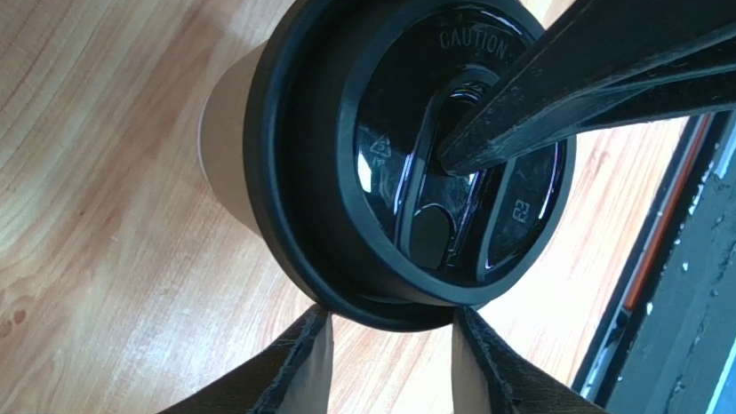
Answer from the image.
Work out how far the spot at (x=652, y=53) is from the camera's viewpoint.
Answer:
Approximately 0.076 metres
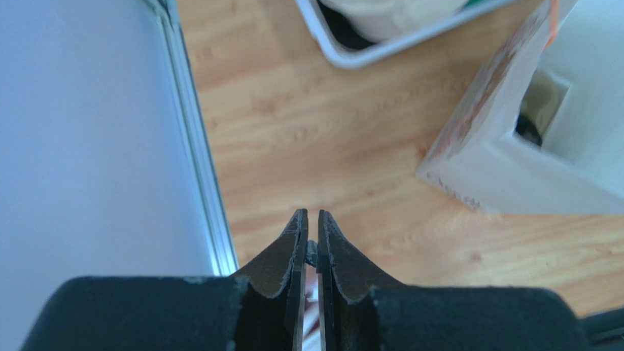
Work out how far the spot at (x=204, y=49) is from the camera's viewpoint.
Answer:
Approximately 0.565 metres
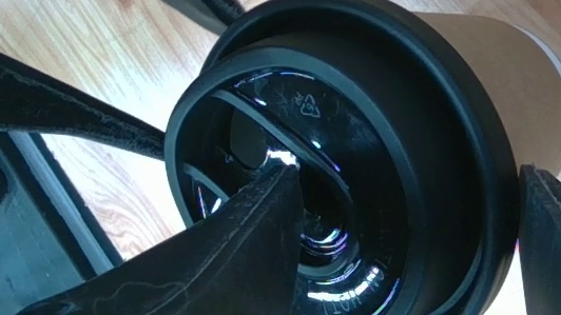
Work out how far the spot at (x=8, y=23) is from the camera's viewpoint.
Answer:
Approximately 0.402 metres
